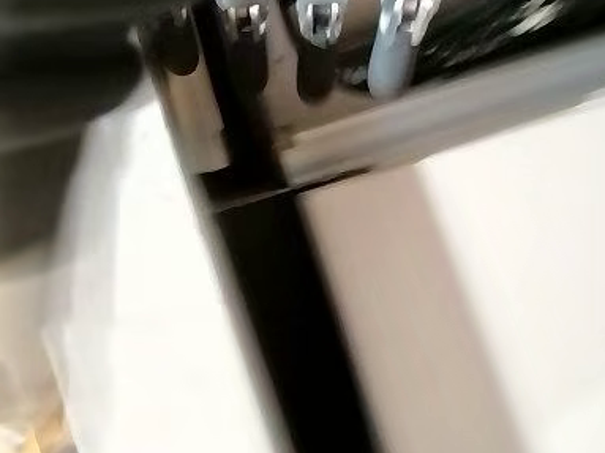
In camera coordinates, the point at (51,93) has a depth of 0.056 m.
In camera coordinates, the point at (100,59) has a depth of 0.058 m.
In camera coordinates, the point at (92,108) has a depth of 0.061 m.
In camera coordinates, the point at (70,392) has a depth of 0.123 m.
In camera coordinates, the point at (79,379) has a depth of 0.124 m.
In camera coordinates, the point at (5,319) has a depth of 0.082 m.
